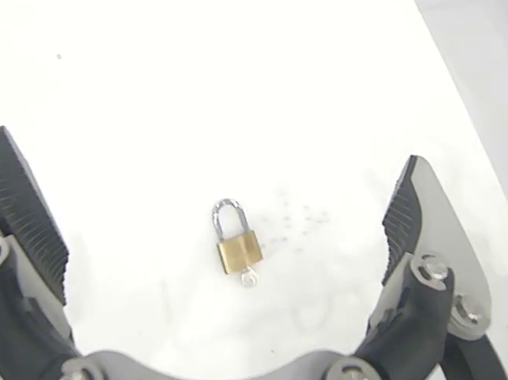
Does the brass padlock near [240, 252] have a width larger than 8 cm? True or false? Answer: False.
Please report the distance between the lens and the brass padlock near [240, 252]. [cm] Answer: Approx. 40.2 cm.
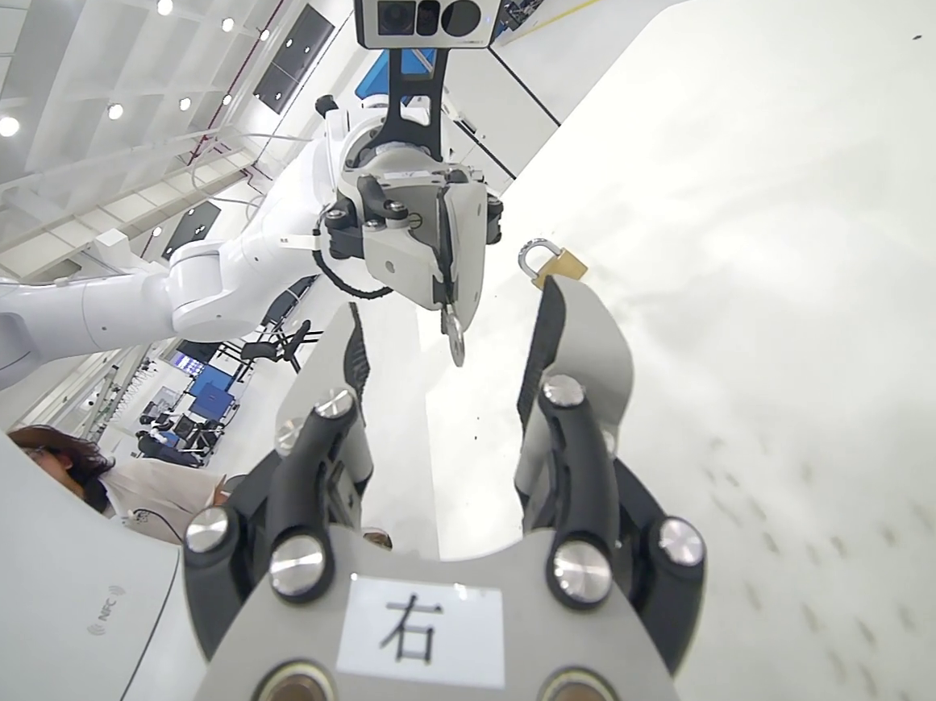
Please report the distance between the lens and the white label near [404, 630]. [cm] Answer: Approx. 5.2 cm.
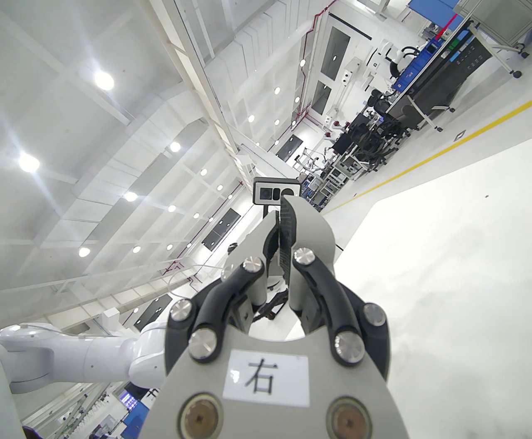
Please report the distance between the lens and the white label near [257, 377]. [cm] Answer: Approx. 5.2 cm.
